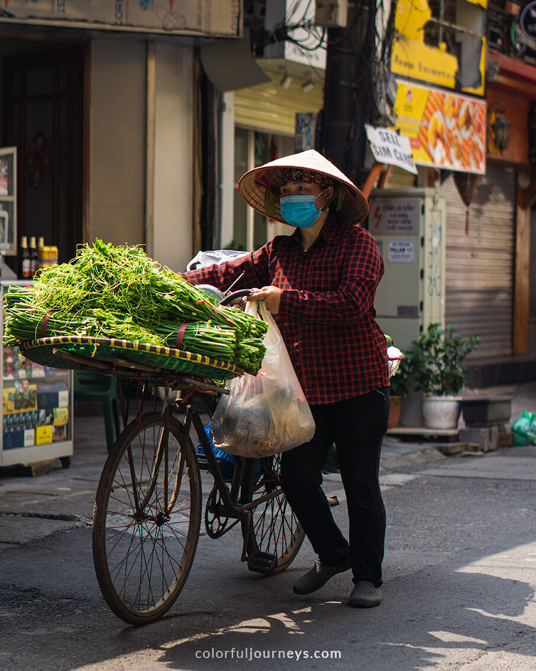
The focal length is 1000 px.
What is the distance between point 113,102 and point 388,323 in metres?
3.63

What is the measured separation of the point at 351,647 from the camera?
12.4ft

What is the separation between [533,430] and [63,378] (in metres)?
4.85

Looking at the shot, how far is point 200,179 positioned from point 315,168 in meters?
6.64

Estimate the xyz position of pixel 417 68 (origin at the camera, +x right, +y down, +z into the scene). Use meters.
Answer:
(1.92, -3.41, 12.78)

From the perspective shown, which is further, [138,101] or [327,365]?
[138,101]

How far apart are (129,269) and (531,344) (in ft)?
52.6

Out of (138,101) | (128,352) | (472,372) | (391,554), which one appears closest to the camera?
(128,352)

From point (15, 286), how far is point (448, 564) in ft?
8.65

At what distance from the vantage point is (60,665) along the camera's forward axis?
11.8ft

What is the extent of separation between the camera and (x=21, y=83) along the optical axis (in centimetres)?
1102

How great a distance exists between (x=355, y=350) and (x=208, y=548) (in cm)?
170

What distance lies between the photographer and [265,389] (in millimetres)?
4141

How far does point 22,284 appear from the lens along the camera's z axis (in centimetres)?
718

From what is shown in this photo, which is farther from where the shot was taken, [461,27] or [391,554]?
[461,27]

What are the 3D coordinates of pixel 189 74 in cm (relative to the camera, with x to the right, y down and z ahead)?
(-83, -276, 1055)

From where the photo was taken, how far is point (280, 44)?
10391 millimetres

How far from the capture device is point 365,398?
4332mm

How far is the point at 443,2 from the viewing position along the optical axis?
1348 centimetres

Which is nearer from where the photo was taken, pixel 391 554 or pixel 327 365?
pixel 327 365

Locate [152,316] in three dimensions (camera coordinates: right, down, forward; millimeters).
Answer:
(-426, -70, 3693)

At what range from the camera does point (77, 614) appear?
4176mm

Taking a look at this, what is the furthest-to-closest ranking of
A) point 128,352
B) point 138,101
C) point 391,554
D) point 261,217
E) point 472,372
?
1. point 472,372
2. point 261,217
3. point 138,101
4. point 391,554
5. point 128,352
